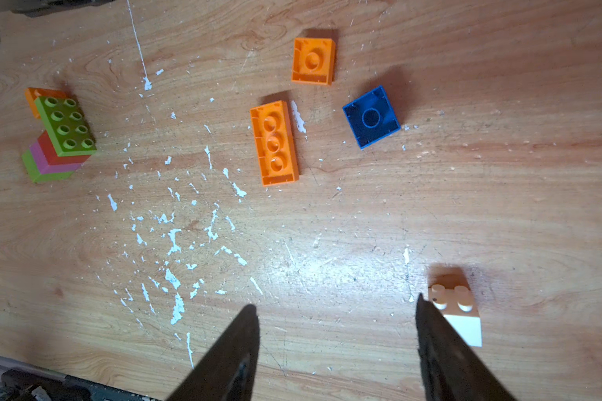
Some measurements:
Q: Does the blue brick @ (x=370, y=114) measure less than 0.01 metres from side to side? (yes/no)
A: No
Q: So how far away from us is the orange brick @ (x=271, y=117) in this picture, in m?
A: 0.223 metres
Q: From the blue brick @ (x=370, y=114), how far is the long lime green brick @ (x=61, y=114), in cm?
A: 34.5 centimetres
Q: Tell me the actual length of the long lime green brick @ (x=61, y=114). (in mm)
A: 67 millimetres
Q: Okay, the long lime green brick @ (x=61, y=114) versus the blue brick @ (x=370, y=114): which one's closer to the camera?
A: The blue brick
